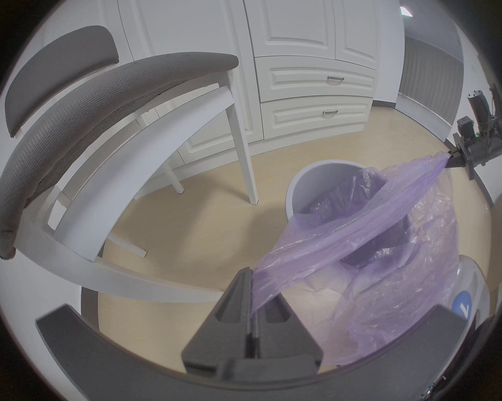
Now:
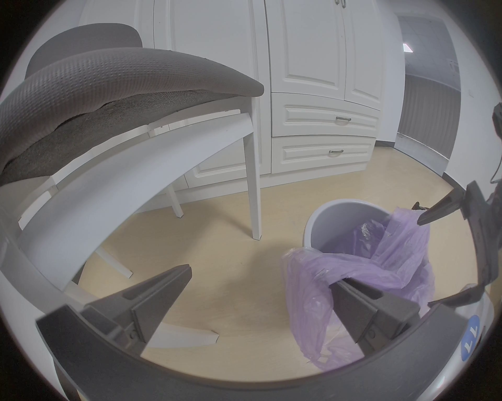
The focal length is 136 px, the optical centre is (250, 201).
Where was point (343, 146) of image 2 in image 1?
[337, 106]
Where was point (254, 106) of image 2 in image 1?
[232, 78]
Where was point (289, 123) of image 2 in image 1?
[277, 87]
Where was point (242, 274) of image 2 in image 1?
[243, 237]
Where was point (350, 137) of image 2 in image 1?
[345, 97]
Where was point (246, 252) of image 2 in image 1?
[245, 217]
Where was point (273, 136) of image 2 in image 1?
[261, 101]
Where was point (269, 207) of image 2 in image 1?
[264, 173]
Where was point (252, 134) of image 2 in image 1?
[233, 105]
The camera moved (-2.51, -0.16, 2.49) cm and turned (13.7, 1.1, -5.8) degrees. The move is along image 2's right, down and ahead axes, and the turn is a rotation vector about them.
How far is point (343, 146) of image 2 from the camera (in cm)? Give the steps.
In image 1: (337, 106)
Lens distortion: too large to triangulate
Depth by eye ≈ 65.5 cm
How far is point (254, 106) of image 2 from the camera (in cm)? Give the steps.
In image 1: (232, 78)
Lens distortion: too large to triangulate
Depth by eye ≈ 22.3 cm
